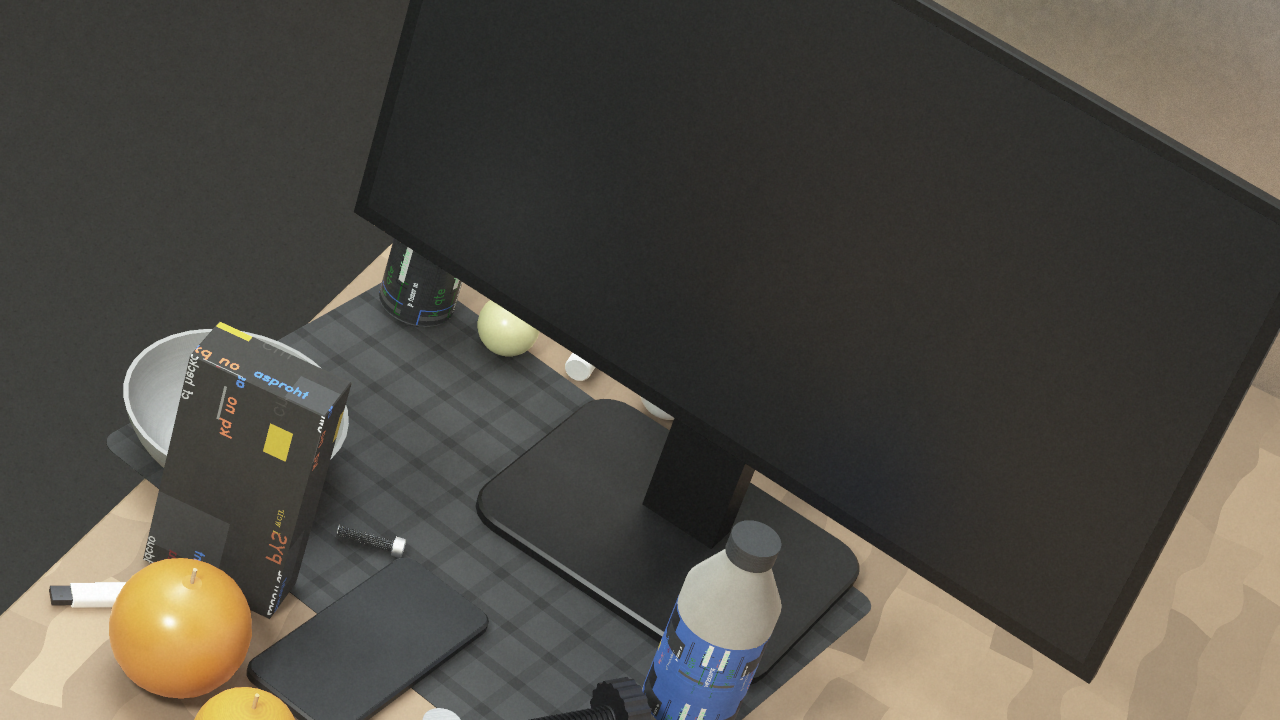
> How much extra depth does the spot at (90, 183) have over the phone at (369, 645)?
180 centimetres.
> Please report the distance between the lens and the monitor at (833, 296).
172 centimetres.
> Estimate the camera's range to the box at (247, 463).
167 centimetres.
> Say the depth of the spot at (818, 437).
177 centimetres.
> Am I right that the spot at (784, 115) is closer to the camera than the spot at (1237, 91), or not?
Yes.
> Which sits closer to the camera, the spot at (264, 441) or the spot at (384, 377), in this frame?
The spot at (264, 441).
